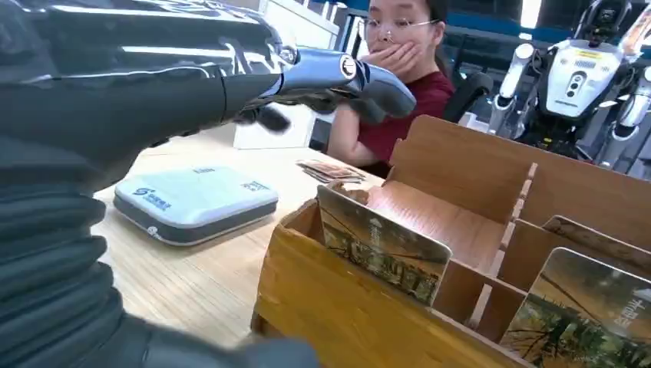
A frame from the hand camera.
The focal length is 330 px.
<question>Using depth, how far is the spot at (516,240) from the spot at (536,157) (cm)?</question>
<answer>around 7.8 centimeters</answer>
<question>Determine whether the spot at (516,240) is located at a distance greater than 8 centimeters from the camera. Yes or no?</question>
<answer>yes</answer>
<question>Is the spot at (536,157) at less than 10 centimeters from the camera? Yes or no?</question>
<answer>no</answer>
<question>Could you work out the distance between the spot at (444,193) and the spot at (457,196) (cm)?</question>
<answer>around 1.0 centimeters</answer>
